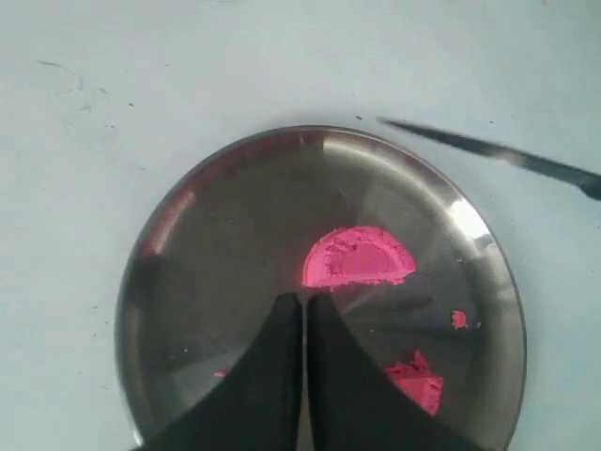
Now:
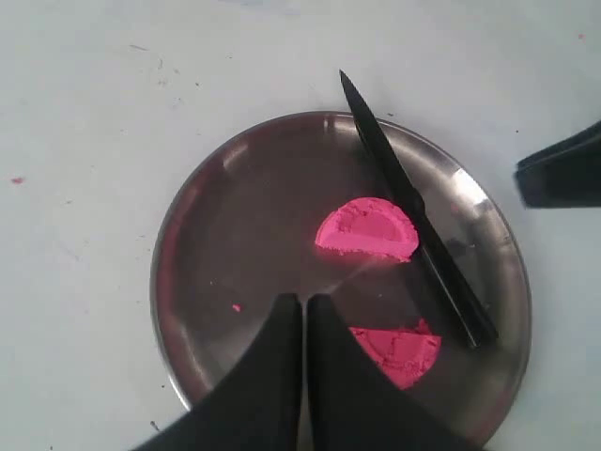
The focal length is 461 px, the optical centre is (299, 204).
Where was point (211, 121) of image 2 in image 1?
[159, 149]
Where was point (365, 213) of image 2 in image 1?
[355, 247]
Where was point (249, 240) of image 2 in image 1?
[223, 289]
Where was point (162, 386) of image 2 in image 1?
out of view
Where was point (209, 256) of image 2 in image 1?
[180, 316]
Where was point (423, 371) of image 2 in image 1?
hidden
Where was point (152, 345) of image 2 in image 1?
[129, 435]
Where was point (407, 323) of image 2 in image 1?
[403, 359]
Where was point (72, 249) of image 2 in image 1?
[13, 335]
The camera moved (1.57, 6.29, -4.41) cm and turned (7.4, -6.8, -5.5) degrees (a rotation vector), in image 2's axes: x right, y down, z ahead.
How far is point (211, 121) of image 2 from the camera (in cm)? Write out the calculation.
In image 1: (159, 149)
Lens distortion: small
Without the rotation = (159, 149) rotated by (-7.4, 6.8, 5.5) degrees = (221, 199)
Shift in y = 199 - 121 = 78 px
Pixels from centre = 199 - 204 = -5 px
Depth = (focal length × move down - pixels from centre × move ahead) / shift = (461 × 6.29 - (-5) × (-4.41)) / 78 = (2899.69 - 22.05) / 78 = 2877.64 / 78 = 36.9 cm
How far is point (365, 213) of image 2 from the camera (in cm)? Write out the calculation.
In image 1: (355, 247)
Lens distortion: small
Without the rotation = (355, 247) rotated by (-7.4, 6.8, 5.5) degrees = (406, 318)
Shift in y = 318 - 213 = 105 px
Pixels from centre = 318 - 204 = 114 px
Depth = (focal length × move down - pixels from centre × move ahead) / shift = (461 × 6.29 - 114 × (-4.41)) / 105 = (2899.69 - (-502.74)) / 105 = 3402.43 / 105 = 32.4 cm
